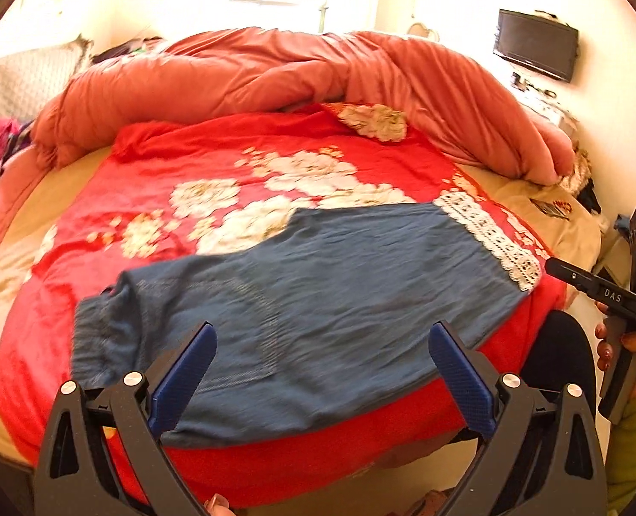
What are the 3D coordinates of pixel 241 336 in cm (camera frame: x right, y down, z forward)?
(-6.0, 6.1, 19.3)

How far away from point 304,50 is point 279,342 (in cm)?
73.4

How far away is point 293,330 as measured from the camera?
205 millimetres

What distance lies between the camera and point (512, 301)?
248mm

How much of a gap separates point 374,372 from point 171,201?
35.8 centimetres

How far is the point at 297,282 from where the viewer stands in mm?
245

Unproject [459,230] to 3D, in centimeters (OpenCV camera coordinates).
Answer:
(20.1, -3.8, 33.5)

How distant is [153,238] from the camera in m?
0.296

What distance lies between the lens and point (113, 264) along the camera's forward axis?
9.72 inches

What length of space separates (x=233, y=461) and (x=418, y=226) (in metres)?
0.333

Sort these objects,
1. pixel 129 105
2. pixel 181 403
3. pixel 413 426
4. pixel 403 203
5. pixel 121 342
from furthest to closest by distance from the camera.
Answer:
pixel 129 105
pixel 403 203
pixel 413 426
pixel 121 342
pixel 181 403

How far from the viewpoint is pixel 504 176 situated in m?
0.599

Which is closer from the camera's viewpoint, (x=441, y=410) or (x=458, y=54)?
(x=441, y=410)

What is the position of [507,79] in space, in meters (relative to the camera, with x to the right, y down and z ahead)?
(1.477, -1.381, 1.290)

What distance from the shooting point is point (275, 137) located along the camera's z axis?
541mm

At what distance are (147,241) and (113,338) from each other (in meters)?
0.185

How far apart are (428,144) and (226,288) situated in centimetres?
60.6

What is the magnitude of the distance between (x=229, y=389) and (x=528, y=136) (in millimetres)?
744

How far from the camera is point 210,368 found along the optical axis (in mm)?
164

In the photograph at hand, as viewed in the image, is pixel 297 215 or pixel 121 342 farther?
pixel 297 215

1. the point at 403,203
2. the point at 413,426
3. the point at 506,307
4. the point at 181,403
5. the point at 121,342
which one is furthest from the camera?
the point at 403,203

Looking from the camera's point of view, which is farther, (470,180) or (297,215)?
(470,180)

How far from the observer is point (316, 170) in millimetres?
447
